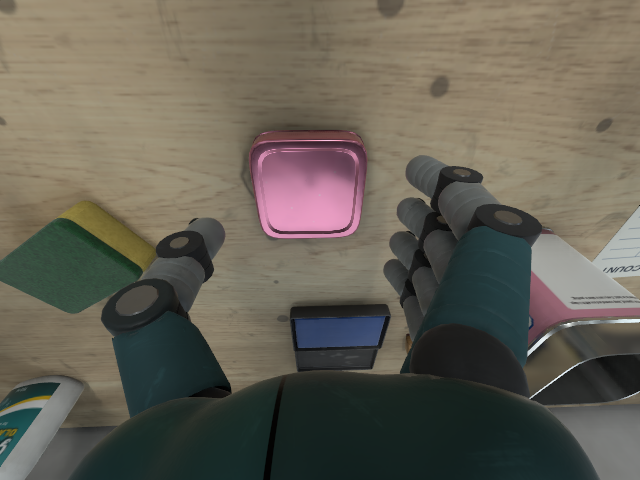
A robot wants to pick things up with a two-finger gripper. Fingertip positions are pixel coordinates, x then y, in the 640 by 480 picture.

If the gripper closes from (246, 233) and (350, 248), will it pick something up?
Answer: No

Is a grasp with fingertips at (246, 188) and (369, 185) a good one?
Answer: Yes

